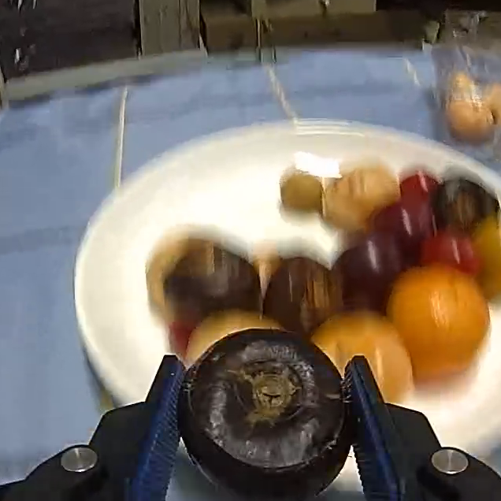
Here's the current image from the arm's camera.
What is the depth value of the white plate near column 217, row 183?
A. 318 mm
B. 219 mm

A. 318 mm

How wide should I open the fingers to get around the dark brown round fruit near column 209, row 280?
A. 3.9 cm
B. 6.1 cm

A. 3.9 cm

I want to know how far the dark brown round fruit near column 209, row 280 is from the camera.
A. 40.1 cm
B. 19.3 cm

B. 19.3 cm

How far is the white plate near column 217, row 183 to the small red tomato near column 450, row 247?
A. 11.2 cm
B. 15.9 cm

B. 15.9 cm

